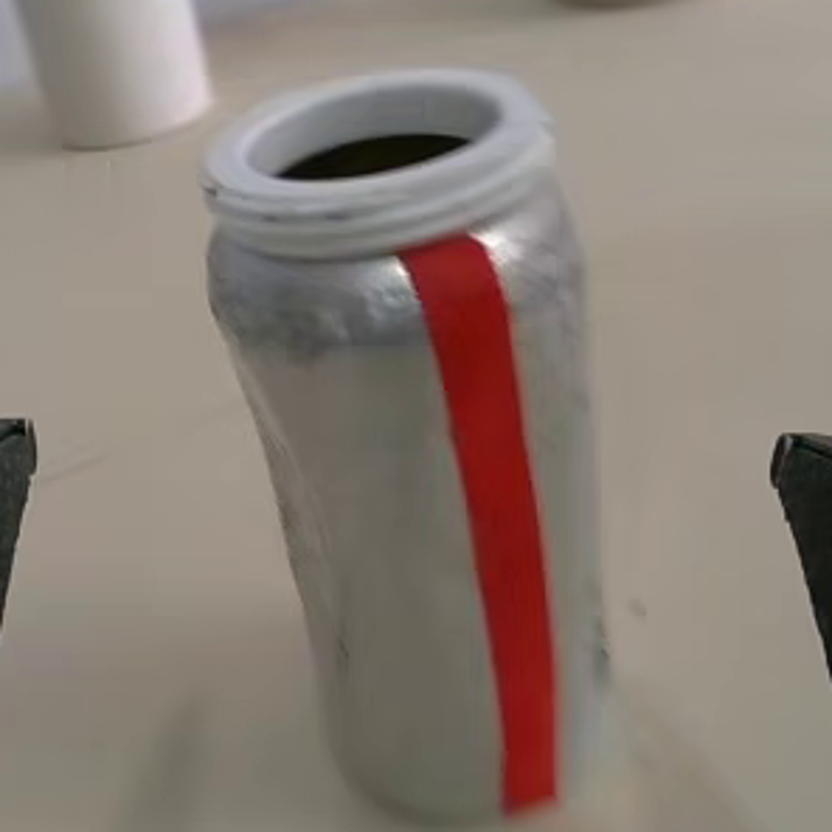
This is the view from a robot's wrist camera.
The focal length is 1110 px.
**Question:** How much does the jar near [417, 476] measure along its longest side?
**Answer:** It's about 11.8 cm long.

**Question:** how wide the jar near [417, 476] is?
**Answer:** Approximately 4.7 cm.

